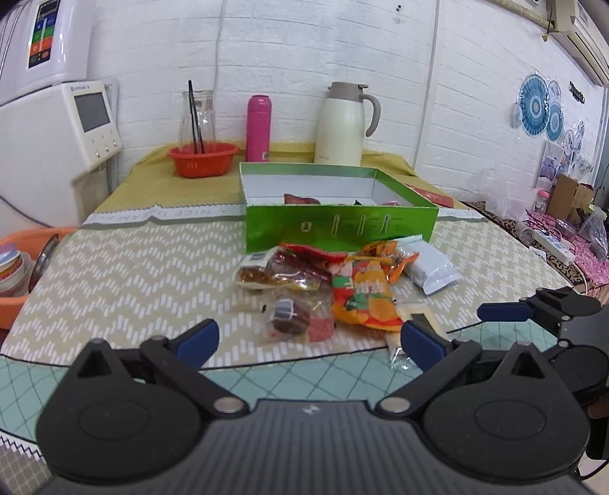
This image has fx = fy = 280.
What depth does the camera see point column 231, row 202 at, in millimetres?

493 mm

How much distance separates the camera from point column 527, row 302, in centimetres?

20.2 cm

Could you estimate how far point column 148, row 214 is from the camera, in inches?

16.5 in

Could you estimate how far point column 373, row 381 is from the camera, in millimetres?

212 mm

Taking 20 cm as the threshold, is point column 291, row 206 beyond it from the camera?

yes

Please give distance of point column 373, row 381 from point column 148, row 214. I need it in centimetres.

42.3 cm

